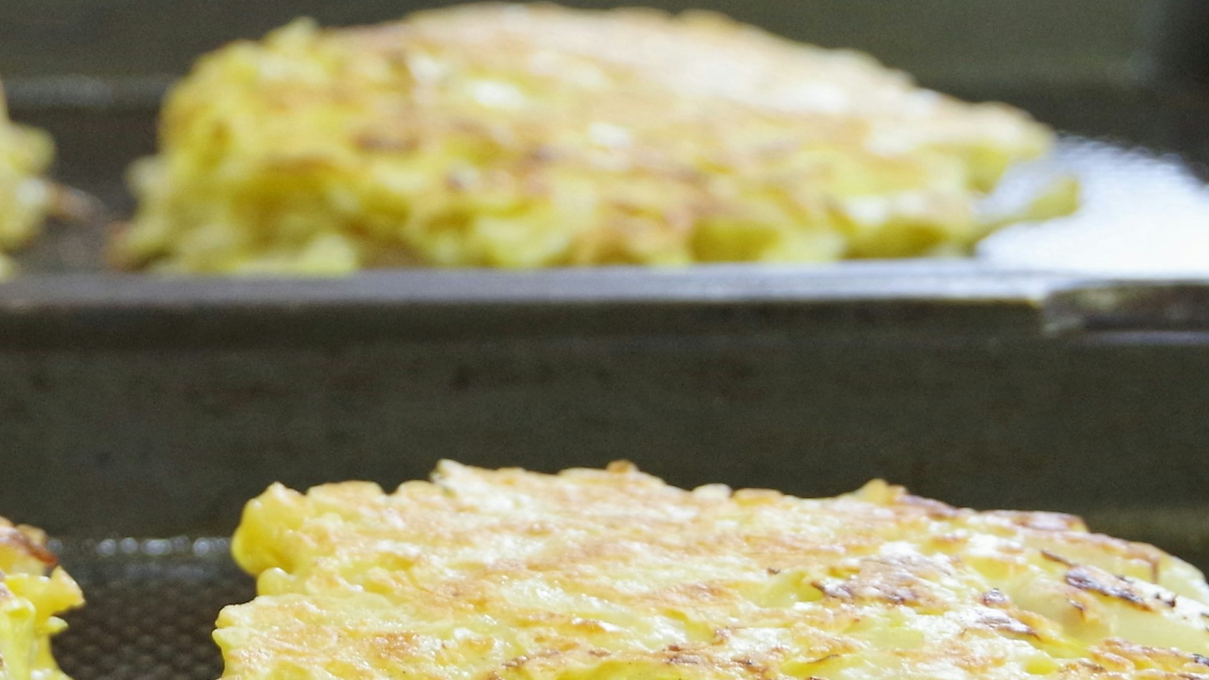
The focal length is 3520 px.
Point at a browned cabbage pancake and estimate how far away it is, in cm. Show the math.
Pixel: (560, 146)
Opposite edges: (139, 167), (1045, 146)
Size in pixels = √((1045 − 139)² + (167 − 146)²) = 906 px
Physical size ≈ 13.4 cm
Distance = focal length × physical size ÷ size in pixels = 3520 × 13.4 ÷ 906 = 52.1 cm
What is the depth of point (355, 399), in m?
0.45
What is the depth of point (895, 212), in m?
0.50
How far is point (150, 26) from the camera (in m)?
0.60
